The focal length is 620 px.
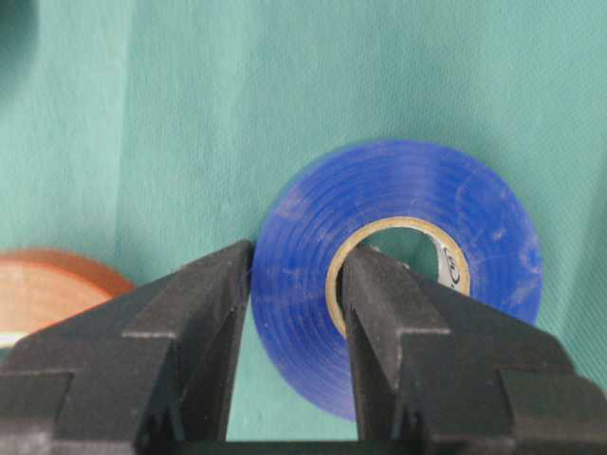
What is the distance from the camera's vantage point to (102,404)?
0.08 m

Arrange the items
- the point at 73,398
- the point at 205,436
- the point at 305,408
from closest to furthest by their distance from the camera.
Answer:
1. the point at 73,398
2. the point at 205,436
3. the point at 305,408

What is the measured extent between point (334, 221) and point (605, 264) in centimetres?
8.3

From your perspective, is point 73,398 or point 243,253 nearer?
point 73,398

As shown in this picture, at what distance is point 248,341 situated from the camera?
0.17 meters

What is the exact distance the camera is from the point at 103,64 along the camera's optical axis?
6.02 inches

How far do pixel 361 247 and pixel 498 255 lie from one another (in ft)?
0.11

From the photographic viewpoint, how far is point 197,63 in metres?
0.15

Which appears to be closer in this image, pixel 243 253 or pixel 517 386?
pixel 517 386

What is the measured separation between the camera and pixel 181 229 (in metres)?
0.16

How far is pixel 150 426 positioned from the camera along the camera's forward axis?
8.4 cm

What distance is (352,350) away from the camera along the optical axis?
0.13 m

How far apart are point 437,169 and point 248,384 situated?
8.1 centimetres

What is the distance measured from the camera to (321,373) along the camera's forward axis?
151 millimetres

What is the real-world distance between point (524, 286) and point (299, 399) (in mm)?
71

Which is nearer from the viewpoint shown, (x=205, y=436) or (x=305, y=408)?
(x=205, y=436)

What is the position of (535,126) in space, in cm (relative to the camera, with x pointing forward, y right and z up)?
(16.1, 6.2, 2.9)

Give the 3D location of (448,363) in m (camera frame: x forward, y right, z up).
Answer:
(0.081, 0.019, -0.017)

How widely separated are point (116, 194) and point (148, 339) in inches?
3.22

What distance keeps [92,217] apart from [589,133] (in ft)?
0.44

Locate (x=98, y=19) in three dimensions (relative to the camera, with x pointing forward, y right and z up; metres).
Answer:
(0.150, -0.049, 0.053)

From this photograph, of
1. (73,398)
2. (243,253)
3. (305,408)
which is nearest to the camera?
(73,398)

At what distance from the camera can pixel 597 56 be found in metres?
0.16
